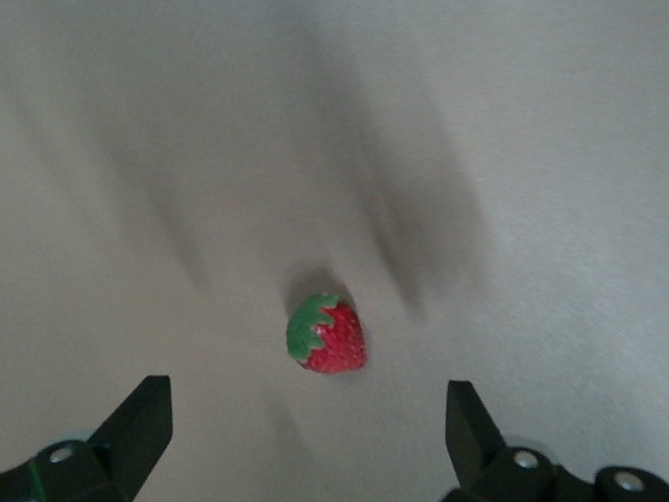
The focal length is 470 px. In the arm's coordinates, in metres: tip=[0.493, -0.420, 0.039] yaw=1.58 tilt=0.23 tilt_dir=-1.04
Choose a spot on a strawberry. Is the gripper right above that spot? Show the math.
Strawberry: pixel (326, 342)
Spot straight below the gripper: (324, 375)
Offset right in the image ≈ 0.001 m
Offset up in the image ≈ 0.015 m
Image right, in the arm's axes = (cos(yaw), sin(yaw)) = (cos(1.58), sin(1.58)) = (-0.009, 1.000)
Image up, in the arm's axes = (-sin(yaw), cos(yaw)) = (-1.000, -0.009)
Move = offset right × image right + offset up × image up = 0.001 × (-0.009, 1.000) + 0.015 × (-1.000, -0.009) = (-0.015, 0.001) m
Target = tip + move = (0.493, -0.420) + (-0.015, 0.001) = (0.478, -0.419) m
Distance to move = √((-0.015)² + 0.001²) = 0.015 m
Lined up (within 0.02 m)? 0.015 < 0.02, so yes
